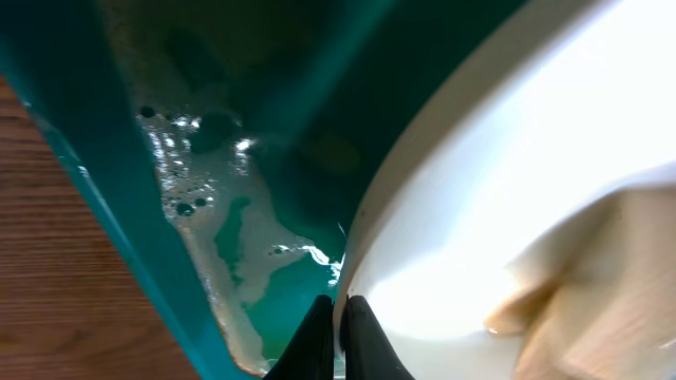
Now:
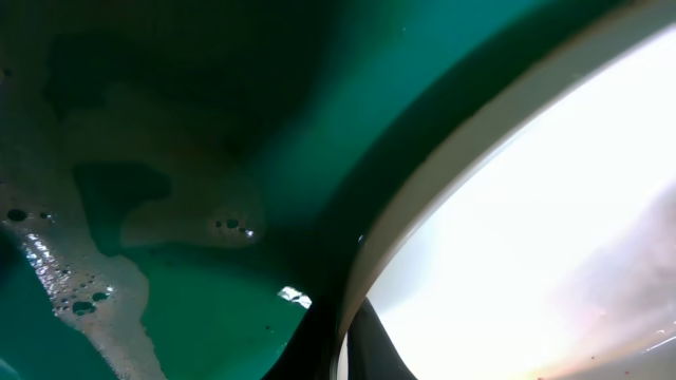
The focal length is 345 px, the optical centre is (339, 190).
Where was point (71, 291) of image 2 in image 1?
[177, 193]
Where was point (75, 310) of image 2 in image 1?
[178, 209]
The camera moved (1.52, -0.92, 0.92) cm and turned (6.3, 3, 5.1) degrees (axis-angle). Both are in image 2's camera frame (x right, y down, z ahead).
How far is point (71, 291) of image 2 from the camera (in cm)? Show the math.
In image 1: (177, 193)
Lens distortion: small
Corrected for the turn = (177, 193) rotated by (-6.3, -3, -5.1) degrees = (155, 247)
Shift in x = 155 - 71 = 84 px
Pixels from centre = 155 - 339 = -184 px
Depth = (focal length * move right - pixels from centre * move ahead) / shift = (345 * 1.52 - (-184) * 0.92) / 84 = (524.4 - (-169.28)) / 84 = 693.68 / 84 = 8.3 cm
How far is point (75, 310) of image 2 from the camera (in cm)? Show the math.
In image 1: (178, 209)
Lens distortion: small
Corrected for the turn = (178, 209) rotated by (-6.3, -3, -5.1) degrees = (157, 264)
Shift in x = 157 - 75 = 82 px
Pixels from centre = 157 - 339 = -182 px
Depth = (focal length * move right - pixels from centre * move ahead) / shift = (345 * 1.52 - (-182) * 0.92) / 82 = (524.4 - (-167.44)) / 82 = 691.84 / 82 = 8.4 cm
